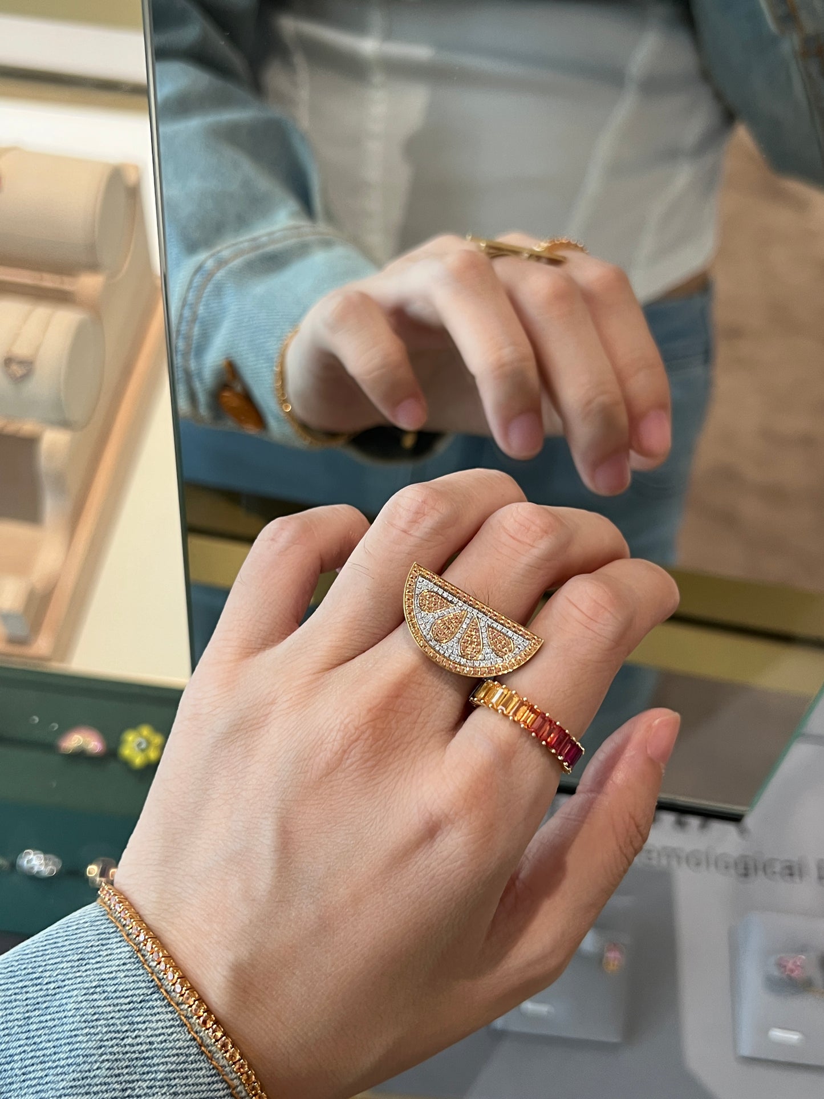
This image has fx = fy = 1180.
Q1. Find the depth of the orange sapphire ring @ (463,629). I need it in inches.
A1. 8.2

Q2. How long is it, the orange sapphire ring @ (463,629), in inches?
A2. 1.0

